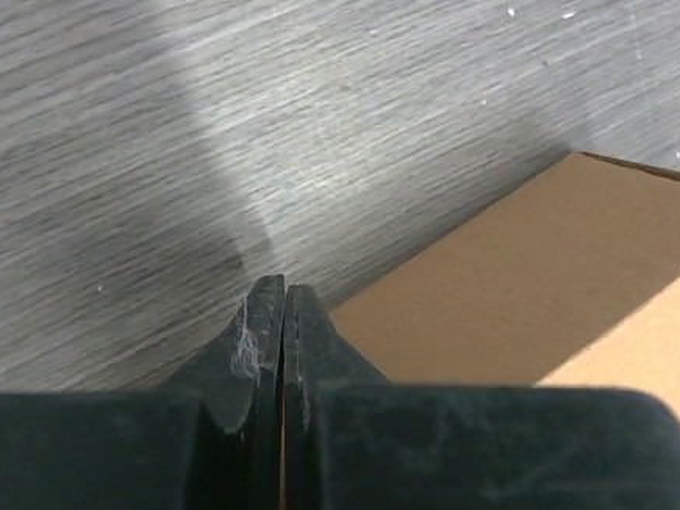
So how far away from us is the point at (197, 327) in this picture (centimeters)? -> Around 16.6 centimeters
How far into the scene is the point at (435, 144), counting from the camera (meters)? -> Around 0.179 meters
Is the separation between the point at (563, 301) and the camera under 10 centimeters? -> No
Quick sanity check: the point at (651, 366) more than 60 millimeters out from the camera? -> Yes
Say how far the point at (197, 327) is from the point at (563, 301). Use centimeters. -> Around 9.4 centimeters
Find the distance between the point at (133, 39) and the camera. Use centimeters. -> Around 13.4 centimeters
